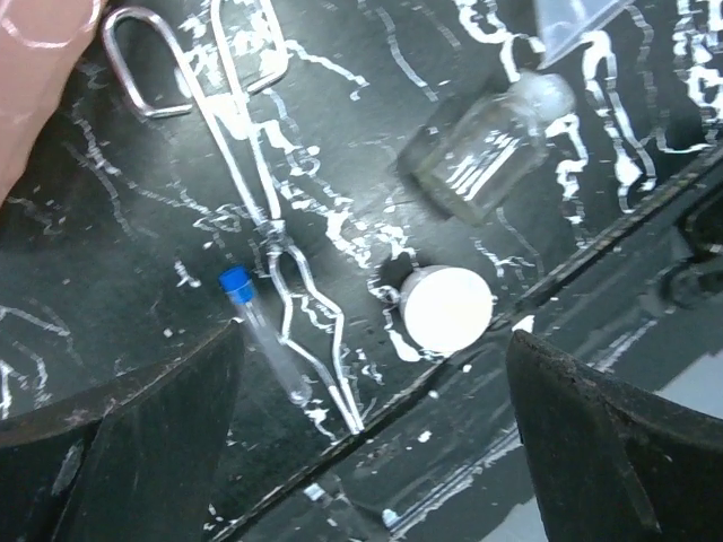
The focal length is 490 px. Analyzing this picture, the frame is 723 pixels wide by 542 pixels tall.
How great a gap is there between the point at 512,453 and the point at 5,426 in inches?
12.19

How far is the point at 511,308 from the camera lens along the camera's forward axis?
0.302 meters

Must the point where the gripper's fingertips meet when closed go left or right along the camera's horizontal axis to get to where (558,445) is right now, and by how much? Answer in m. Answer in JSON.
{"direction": "right", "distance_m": 0.039}

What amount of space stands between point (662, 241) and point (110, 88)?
1.103 feet

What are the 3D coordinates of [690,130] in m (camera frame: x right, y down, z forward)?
(0.212, -0.090, 0.304)

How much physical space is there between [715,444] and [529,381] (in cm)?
6.5

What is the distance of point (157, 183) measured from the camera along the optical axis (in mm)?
238

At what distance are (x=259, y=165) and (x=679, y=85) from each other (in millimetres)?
261

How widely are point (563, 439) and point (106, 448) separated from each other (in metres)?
0.086

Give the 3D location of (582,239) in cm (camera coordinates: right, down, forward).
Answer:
(13.9, -2.0, 30.2)

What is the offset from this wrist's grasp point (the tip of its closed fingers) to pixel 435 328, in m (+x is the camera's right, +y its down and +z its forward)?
(0.035, 0.009, 0.099)

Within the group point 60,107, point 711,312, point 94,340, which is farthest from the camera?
point 711,312

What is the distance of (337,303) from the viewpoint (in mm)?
272

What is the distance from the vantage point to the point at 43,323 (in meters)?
0.239

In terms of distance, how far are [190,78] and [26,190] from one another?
0.296 feet

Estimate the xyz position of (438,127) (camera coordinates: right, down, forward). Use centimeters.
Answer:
(4.2, -7.8, 26.5)

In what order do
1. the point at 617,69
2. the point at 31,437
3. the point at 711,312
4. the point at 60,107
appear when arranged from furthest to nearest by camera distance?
the point at 711,312
the point at 617,69
the point at 60,107
the point at 31,437

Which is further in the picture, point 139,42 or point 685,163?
point 685,163

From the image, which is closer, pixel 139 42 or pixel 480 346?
pixel 139 42

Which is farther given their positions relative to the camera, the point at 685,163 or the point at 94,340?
the point at 685,163

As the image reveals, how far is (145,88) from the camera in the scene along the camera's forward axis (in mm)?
228

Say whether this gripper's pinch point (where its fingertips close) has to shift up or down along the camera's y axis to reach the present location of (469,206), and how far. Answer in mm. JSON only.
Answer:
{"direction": "up", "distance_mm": 52}

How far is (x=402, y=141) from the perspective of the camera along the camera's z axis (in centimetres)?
26.2

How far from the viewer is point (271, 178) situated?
0.250 meters

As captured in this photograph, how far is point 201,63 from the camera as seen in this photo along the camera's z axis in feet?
0.759

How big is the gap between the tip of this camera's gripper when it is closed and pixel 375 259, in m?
0.126

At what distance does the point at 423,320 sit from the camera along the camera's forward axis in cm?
24.7
